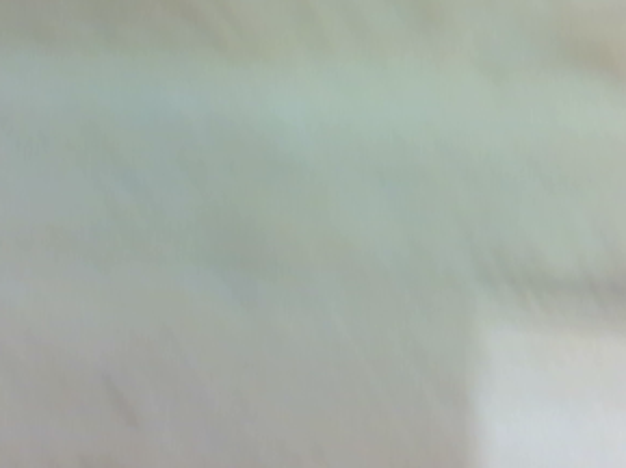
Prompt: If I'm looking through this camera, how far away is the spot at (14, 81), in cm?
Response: 31.4

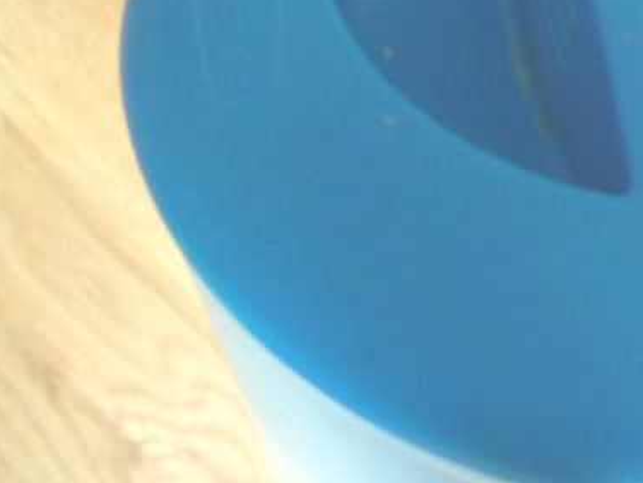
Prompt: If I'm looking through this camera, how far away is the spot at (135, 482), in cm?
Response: 38.0

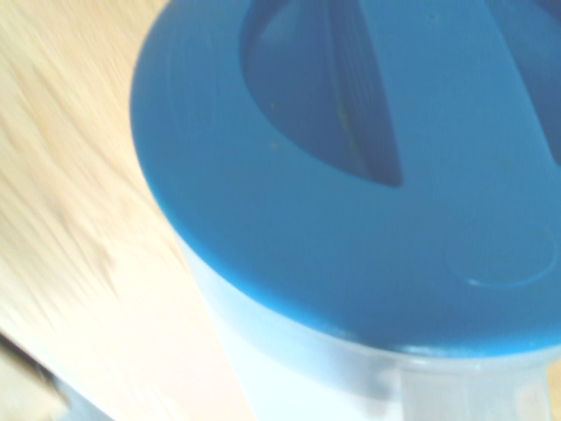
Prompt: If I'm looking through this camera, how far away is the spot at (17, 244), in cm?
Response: 35.4

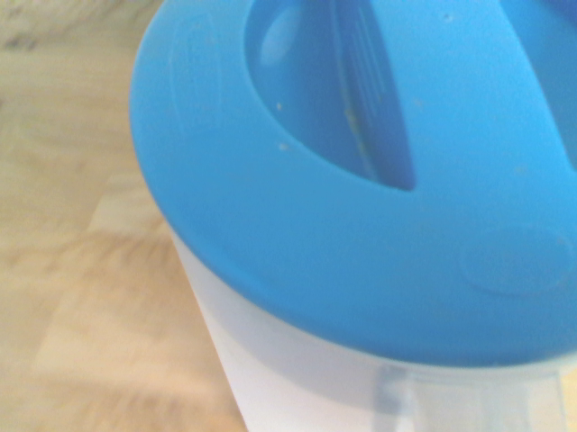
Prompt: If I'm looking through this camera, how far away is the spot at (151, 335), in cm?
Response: 32.5

